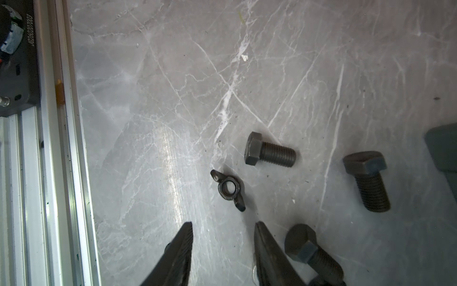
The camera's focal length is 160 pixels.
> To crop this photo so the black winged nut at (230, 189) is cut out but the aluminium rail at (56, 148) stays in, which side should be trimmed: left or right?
Right.
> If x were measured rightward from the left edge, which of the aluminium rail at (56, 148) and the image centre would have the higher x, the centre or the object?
The centre.
